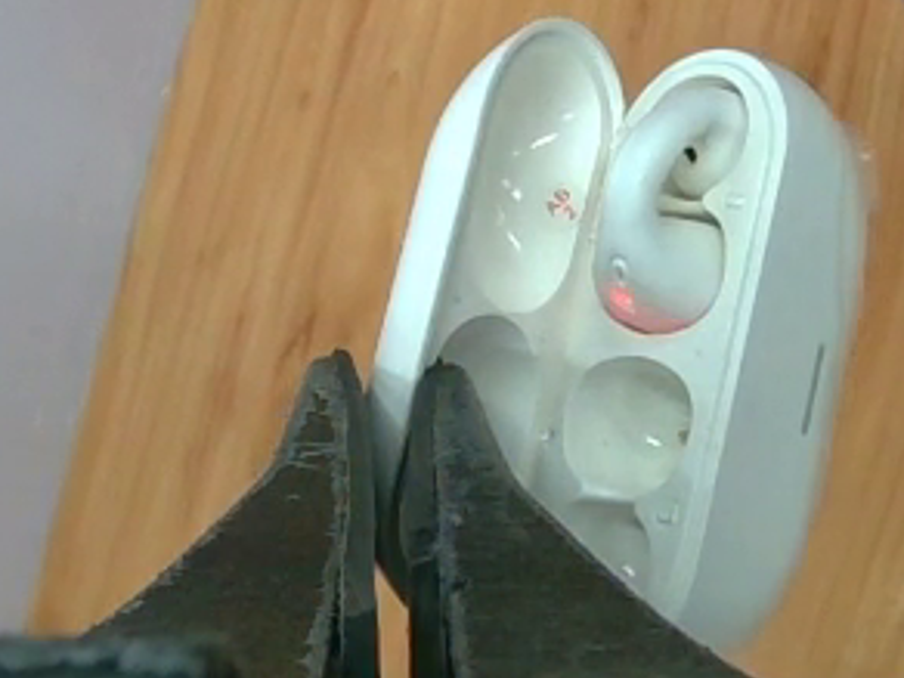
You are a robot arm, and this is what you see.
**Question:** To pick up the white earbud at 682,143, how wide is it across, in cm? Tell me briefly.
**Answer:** Edge to edge, the white earbud at 682,143 spans 1.2 cm.

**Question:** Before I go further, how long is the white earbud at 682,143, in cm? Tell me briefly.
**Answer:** The estimate for the length of the white earbud at 682,143 is 2.7 cm.

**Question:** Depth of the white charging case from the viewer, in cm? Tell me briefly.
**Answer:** From the lens, the white charging case is about 14.1 cm away.

